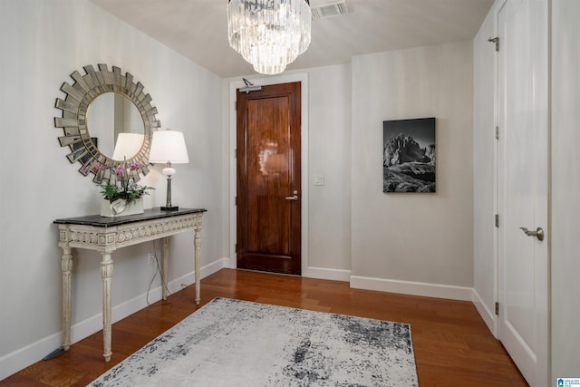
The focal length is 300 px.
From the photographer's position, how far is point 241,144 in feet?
13.3

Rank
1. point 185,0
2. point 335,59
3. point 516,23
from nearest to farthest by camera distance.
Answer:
1. point 516,23
2. point 185,0
3. point 335,59

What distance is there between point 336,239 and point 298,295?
0.88 m

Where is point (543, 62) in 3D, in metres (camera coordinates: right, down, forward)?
(1.34, -0.69, 1.56)

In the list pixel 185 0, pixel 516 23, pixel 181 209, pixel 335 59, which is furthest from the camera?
pixel 335 59

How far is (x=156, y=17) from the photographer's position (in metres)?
2.58

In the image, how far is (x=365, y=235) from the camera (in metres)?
3.40

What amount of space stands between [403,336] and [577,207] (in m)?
1.52

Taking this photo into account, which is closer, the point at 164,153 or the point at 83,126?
the point at 83,126

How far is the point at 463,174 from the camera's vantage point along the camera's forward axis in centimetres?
306

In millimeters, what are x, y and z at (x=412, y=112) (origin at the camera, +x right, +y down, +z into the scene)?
(1328, -872, 3209)

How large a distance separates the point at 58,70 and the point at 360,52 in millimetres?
2788

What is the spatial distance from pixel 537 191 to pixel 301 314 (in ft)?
6.48

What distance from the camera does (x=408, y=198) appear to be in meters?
3.24

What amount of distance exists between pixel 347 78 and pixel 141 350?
3400mm

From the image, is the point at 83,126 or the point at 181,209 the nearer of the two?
the point at 83,126

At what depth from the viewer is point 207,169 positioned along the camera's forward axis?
386 centimetres

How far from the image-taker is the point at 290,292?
3270 mm

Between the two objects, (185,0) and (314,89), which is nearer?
(185,0)

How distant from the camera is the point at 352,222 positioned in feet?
11.3

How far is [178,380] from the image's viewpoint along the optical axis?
178 centimetres

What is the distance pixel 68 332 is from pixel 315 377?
1.75m

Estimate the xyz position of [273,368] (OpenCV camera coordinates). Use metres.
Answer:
(-0.11, 1.12, 1.90)
